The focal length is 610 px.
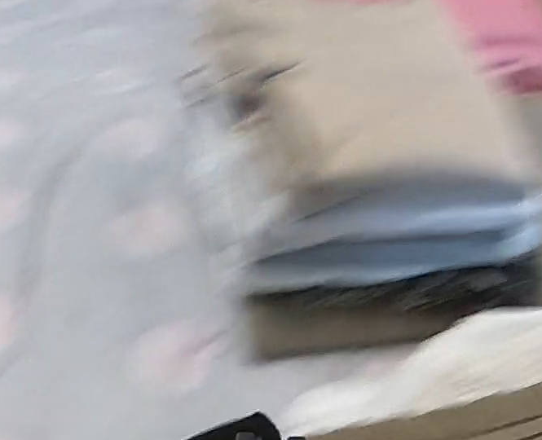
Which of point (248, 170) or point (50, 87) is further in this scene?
point (50, 87)

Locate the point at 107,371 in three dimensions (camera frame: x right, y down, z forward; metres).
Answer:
(-0.134, 0.120, 0.476)

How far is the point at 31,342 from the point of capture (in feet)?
1.613

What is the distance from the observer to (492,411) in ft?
1.099

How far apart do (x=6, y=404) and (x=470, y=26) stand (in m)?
0.713

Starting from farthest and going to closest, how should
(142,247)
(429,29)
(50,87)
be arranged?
(50,87) → (142,247) → (429,29)

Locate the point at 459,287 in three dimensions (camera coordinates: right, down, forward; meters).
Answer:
(0.152, 0.052, 0.479)

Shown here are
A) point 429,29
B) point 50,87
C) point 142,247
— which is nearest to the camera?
point 429,29

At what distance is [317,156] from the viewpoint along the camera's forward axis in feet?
1.268

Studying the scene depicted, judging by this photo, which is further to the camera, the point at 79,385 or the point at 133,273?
the point at 133,273

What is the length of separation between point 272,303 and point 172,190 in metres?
0.210

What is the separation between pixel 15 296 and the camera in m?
0.528

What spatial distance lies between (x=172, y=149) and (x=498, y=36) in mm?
464

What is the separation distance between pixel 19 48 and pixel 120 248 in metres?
0.485

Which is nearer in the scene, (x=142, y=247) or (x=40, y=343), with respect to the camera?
(x=40, y=343)

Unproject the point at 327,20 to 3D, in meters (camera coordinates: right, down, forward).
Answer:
(0.045, -0.165, 0.485)

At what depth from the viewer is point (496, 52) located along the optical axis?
771 millimetres

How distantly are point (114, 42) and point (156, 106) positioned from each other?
0.661ft

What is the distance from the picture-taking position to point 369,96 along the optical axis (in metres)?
0.422

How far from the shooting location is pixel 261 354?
0.492 m

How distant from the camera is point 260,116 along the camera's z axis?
1.410ft

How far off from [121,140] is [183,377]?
12.96 inches

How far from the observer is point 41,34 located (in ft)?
2.956
